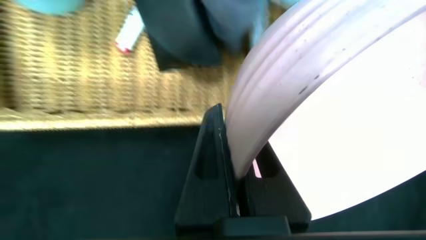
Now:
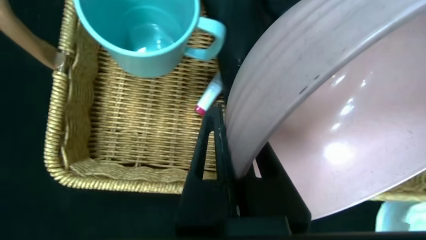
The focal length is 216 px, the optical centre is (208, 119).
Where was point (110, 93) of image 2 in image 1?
[18, 36]
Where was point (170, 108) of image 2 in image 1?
[92, 49]
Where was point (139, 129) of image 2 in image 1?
[60, 73]
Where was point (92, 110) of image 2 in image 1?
[0, 56]
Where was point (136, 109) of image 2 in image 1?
[52, 52]
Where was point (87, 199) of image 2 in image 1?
[16, 151]
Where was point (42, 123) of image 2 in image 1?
out of view
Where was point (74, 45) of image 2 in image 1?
out of view
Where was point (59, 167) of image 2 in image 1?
out of view
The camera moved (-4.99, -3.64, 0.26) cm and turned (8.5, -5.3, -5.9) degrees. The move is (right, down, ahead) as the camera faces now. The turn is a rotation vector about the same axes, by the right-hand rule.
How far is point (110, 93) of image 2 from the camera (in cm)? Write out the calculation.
Same point in image 1: (18, 36)
Lens distortion: small
With the camera's turn undone = (18, 36) rotated by (-8.5, 5.3, 5.9) degrees = (65, 60)
Disparity in x = 65 − 110 = -45 px
Pixels from centre = 65 − 208 = -143 px
Depth = (focal length × move right − pixels from centre × move ahead) ÷ disparity = (216 × (-4.99) − (-143) × 0.26) ÷ (-45) = (-1077.84 − (-37.18)) ÷ (-45) = -1040.66 ÷ (-45) = 23.1 cm
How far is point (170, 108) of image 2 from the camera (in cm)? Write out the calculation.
Same point in image 1: (92, 49)
Lens distortion: small
With the camera's turn undone = (92, 49) rotated by (-8.5, 5.3, 5.9) degrees = (126, 76)
Disparity in x = 126 − 170 = -44 px
Pixels from centre = 126 − 208 = -82 px
Depth = (focal length × move right − pixels from centre × move ahead) ÷ disparity = (216 × (-4.99) − (-82) × 0.26) ÷ (-44) = (-1077.84 − (-21.32)) ÷ (-44) = -1056.52 ÷ (-44) = 24.0 cm
